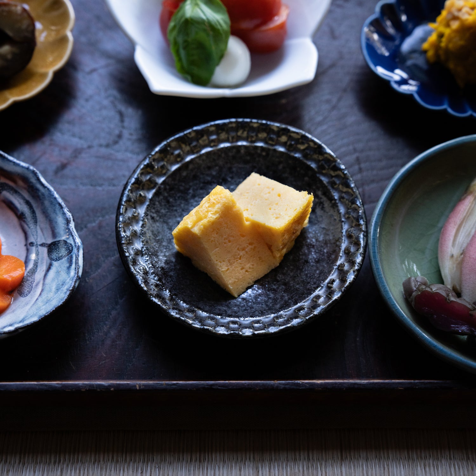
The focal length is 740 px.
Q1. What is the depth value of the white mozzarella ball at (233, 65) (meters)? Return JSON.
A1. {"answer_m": 0.348}

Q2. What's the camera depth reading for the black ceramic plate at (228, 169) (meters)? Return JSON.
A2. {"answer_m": 0.336}

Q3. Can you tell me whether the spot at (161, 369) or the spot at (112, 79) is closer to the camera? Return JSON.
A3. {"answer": "spot at (161, 369)"}

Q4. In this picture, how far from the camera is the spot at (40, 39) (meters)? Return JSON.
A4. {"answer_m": 0.361}

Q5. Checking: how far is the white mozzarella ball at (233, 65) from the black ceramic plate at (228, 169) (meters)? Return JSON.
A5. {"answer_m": 0.052}

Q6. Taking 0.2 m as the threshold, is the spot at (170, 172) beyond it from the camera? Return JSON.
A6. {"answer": true}

